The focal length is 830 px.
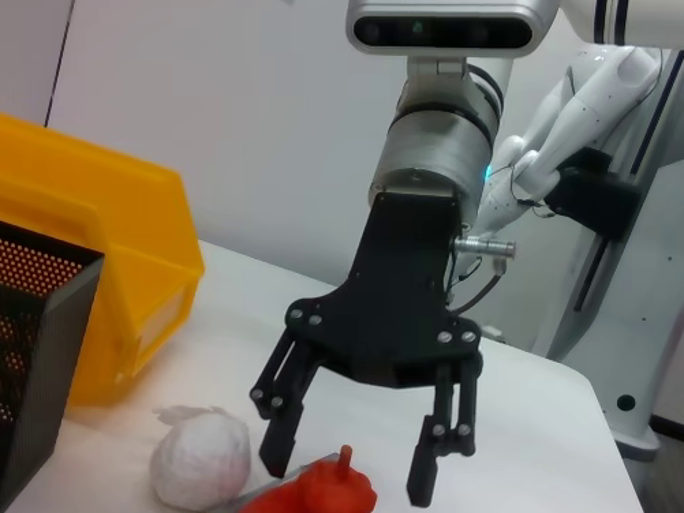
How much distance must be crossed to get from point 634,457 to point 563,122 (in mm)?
836

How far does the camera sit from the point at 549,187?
192.2cm

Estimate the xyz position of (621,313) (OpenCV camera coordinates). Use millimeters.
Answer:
(685, 139, 2052)

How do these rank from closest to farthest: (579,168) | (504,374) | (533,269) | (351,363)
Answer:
(351,363), (504,374), (579,168), (533,269)

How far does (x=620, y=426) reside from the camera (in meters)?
2.102

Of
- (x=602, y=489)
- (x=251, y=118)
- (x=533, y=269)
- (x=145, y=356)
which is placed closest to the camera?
(x=145, y=356)

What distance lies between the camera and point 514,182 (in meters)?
1.926

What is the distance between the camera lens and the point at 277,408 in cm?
36.3

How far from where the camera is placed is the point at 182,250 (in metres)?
0.563

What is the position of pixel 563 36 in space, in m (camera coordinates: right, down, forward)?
(0.655, -0.655, 2.481)

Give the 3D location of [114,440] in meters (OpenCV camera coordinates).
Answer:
(-0.123, 0.099, 0.453)

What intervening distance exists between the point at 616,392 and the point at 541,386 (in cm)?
146.3

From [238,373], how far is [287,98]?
0.358 m

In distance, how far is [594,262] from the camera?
82.44 inches

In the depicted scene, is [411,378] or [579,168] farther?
[579,168]

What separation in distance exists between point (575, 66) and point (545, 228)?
0.709 meters

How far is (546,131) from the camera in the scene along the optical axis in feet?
7.095

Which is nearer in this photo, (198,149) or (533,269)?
(198,149)

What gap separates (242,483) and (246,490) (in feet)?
0.116

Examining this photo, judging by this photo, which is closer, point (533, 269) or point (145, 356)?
point (145, 356)

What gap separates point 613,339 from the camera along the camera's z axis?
2.071 m

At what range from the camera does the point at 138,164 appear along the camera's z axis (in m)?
0.552

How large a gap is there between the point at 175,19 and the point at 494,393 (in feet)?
1.563
